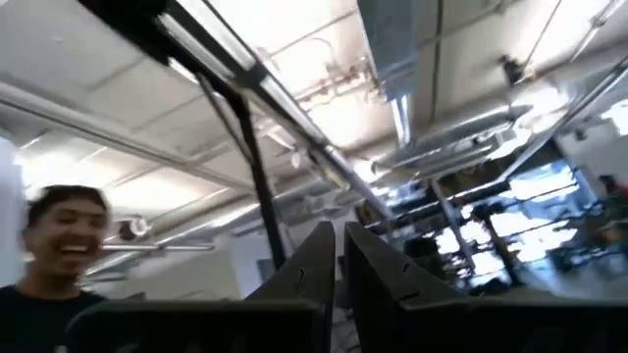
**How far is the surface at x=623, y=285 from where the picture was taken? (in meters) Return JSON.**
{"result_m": 4.06}

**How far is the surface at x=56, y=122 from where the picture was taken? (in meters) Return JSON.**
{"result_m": 2.28}

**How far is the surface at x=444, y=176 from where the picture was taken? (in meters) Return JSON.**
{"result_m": 5.28}

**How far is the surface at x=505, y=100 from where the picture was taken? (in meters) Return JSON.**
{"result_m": 3.89}

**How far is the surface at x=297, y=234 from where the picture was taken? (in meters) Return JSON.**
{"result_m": 5.38}

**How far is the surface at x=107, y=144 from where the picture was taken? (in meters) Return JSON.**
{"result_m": 2.68}

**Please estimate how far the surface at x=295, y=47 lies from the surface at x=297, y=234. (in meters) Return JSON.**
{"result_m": 3.55}

